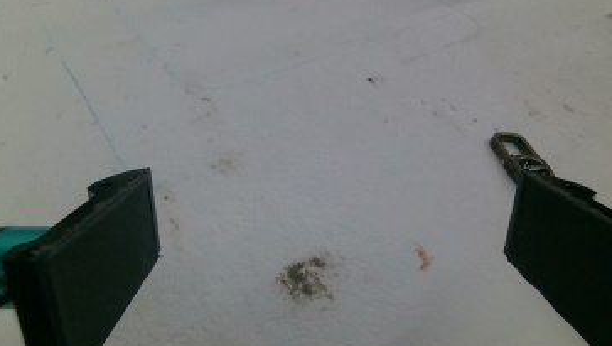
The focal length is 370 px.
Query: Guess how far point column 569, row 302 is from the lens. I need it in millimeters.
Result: About 78 mm.
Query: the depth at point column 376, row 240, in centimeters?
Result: 17 cm.
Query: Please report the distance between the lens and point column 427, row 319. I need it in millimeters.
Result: I'd say 152 mm.
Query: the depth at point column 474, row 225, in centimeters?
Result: Roughly 19 cm.
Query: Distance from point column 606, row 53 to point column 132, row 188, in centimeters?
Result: I get 44 cm.
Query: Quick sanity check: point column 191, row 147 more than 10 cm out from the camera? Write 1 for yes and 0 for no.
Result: 1
